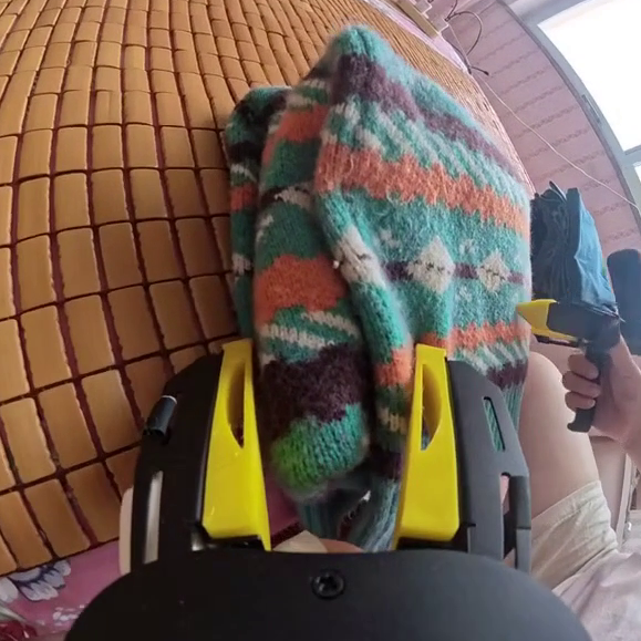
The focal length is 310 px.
Roughly how far is the spot at pixel (554, 400) from the spot at pixel (85, 282) in the actual scene (cm)? No need to be exact. Don't use digits. Answer: Fifty-four centimetres.
Now find how far the spot at pixel (209, 185) is from the spot at pixel (212, 103). Measure in cm. No need to be exact. Don't use digits. Answer: Nine centimetres.
How far away from the viewer does the spot at pixel (477, 493) sit (cm)? No need to be exact. Don't use digits. Answer: Six centimetres.
I wonder if the spot at pixel (212, 103) is further away from the camera than the spot at pixel (554, 400). Answer: No.
depth from camera for the spot at pixel (85, 282)
Measure in cm. No need to be exact. Don't use digits. Answer: Fifteen centimetres.
Let me know the depth of the spot at pixel (209, 185). Measure in cm. No need to be exact. Don't use digits. Answer: Twenty-one centimetres.
